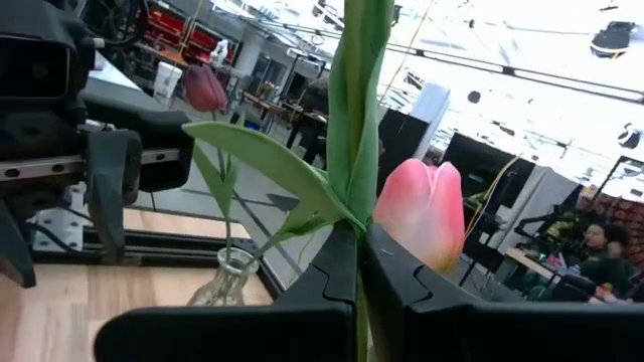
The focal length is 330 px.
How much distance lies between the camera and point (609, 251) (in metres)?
3.036

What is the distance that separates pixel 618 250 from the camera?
119.49 inches

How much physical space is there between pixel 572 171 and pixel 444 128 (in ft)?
5.879

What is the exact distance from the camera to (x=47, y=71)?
7.10 inches

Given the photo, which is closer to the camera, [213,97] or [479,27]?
[213,97]

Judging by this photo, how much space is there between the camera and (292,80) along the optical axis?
515.9cm

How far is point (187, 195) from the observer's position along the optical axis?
2.928 metres

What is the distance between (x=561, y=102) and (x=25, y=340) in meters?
5.009

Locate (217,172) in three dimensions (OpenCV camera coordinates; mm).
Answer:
(-112, -11, 335)

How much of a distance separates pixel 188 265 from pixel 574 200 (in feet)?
12.453

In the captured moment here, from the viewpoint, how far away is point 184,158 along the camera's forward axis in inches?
10.09

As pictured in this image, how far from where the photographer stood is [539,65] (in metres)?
3.964

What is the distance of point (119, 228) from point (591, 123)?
16.041 feet

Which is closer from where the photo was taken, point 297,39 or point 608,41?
point 608,41

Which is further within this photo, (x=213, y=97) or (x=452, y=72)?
(x=452, y=72)

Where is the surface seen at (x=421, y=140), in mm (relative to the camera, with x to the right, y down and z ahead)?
(1558, -704, 5375)

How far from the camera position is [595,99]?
12.309ft
